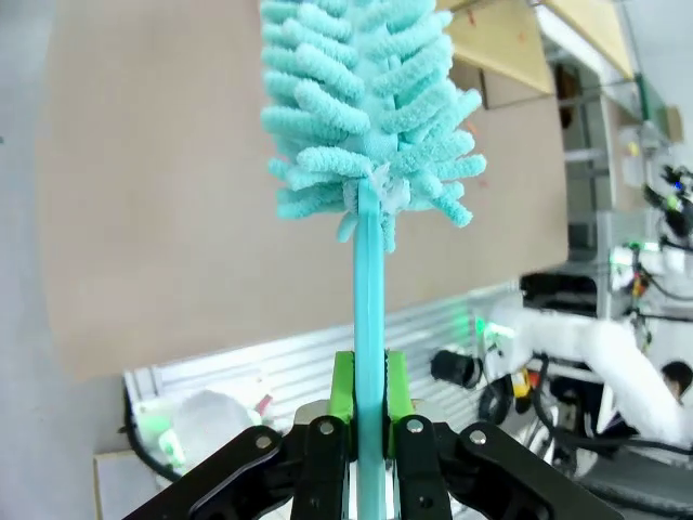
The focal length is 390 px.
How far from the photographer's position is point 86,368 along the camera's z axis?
1.276 feet

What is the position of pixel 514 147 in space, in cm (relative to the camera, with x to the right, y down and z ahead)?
(39.3, -28.0, 84.0)

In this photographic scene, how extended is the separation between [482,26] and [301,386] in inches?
27.86

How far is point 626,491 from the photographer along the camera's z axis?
92.84 inches

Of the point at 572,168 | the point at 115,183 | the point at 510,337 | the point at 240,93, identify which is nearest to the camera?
the point at 115,183

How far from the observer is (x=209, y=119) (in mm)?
458

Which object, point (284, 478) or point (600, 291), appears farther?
point (600, 291)

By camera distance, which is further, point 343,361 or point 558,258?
point 558,258

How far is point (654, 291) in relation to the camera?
205.8 centimetres

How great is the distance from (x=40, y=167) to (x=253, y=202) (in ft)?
0.926

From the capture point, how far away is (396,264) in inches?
25.62

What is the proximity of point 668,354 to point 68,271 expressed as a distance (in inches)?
148.08

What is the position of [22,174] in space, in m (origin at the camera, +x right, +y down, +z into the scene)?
(-1.080, -0.303, 0.949)

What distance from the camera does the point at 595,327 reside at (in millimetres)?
762

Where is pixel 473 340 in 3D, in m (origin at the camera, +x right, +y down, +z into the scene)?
(0.336, 0.199, 1.002)

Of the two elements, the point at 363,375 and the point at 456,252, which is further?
the point at 456,252

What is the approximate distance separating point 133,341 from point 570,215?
1999mm

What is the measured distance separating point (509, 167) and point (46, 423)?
1.653 metres

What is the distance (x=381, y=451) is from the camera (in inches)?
4.69

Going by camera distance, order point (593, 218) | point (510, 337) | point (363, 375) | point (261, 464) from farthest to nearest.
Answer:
1. point (593, 218)
2. point (510, 337)
3. point (363, 375)
4. point (261, 464)

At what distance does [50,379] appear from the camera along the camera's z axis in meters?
1.036

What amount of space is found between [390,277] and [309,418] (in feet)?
1.771

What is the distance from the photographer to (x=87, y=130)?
371mm
